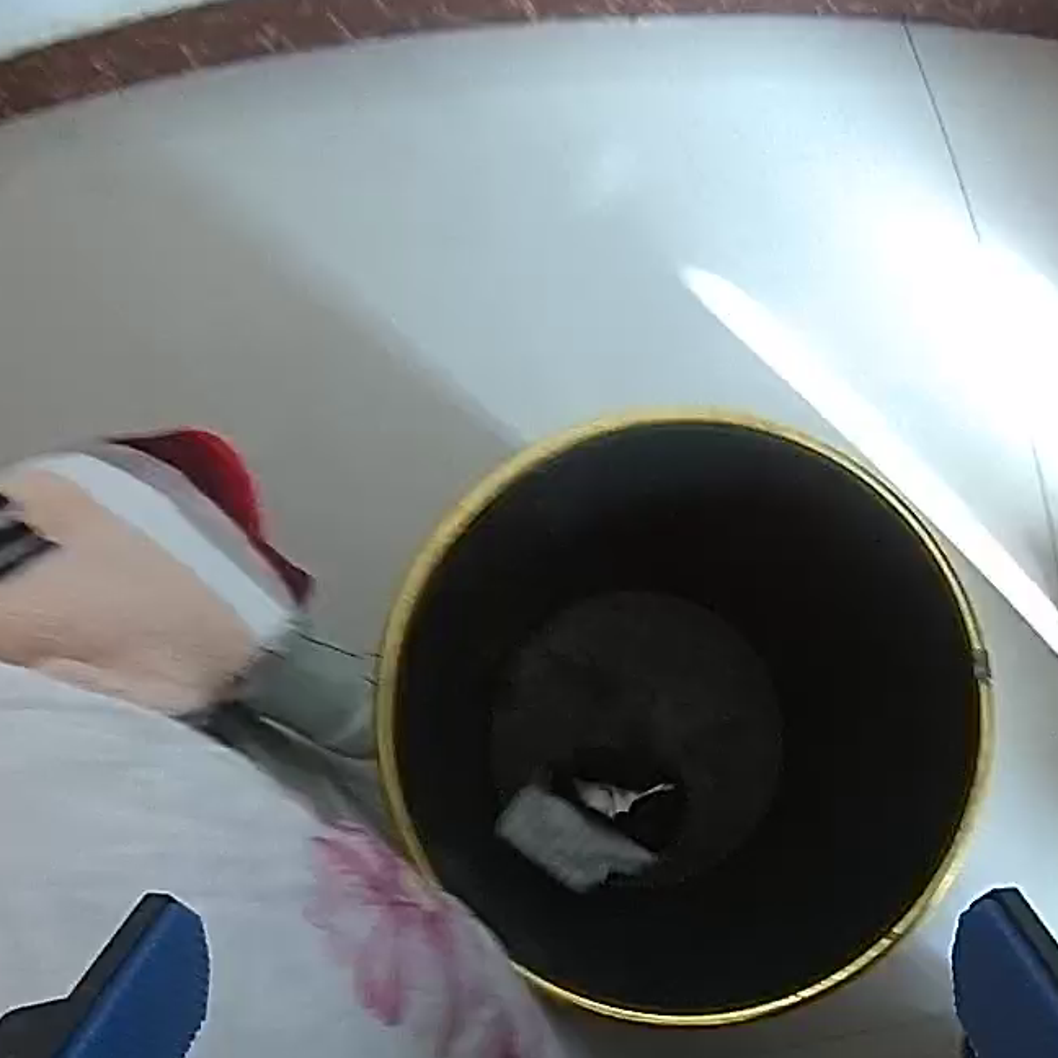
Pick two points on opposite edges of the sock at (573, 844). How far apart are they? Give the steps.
True span ≈ 7.5 cm
Edge pixels: (512, 798), (616, 877)
Span in pixels = √((616 − 512)² + (877 − 798)²) = 131 px
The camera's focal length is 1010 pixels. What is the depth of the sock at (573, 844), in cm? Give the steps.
Distance from the camera = focal length × true span ÷ span in pixels = 1010 × 7.5 ÷ 131 = 57.8 cm
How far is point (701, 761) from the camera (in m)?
0.595
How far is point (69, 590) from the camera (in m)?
0.186
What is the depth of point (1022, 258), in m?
0.677
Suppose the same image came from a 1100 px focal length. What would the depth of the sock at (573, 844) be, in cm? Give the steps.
Distance from the camera = focal length × true span ÷ span in pixels = 1100 × 7.5 ÷ 131 = 63.0 cm
